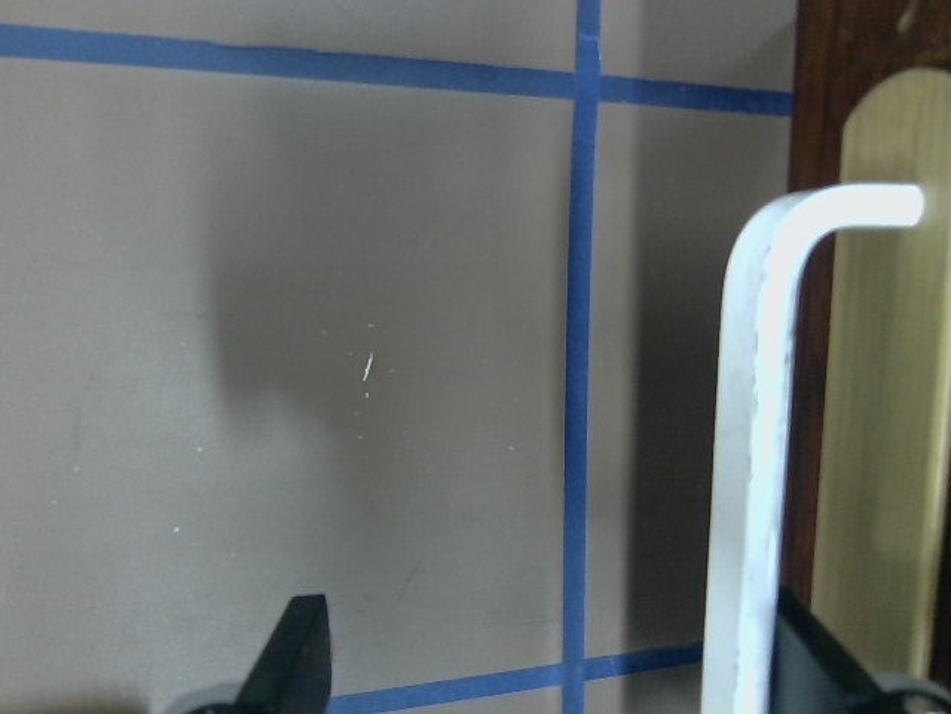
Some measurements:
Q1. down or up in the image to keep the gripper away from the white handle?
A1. down

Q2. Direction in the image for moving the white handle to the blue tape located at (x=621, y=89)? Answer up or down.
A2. up

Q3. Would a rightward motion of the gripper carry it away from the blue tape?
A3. No

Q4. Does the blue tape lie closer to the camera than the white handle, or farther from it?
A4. farther

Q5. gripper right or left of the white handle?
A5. left

